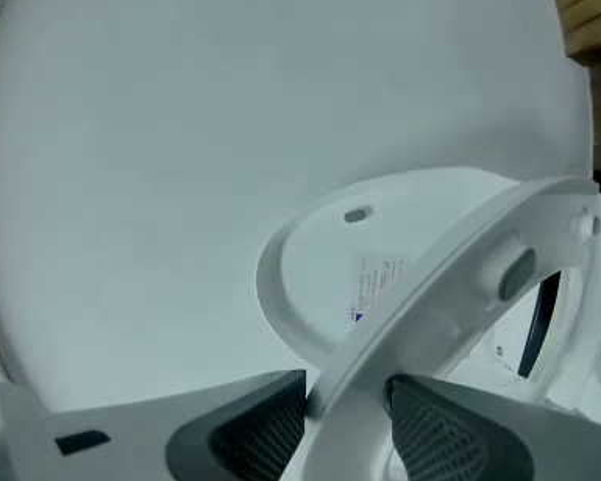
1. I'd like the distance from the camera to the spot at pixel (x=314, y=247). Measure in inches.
Roughly 16.2 in
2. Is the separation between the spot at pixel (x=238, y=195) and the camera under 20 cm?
No
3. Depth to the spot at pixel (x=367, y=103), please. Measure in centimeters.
Roughly 39.7 cm
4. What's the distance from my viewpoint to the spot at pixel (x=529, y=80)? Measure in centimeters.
Roughly 32.7 cm
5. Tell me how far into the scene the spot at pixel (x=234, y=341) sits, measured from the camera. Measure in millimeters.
Roughly 487 mm
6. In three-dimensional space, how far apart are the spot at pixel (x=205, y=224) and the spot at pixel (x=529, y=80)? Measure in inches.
Roughly 30.6 in
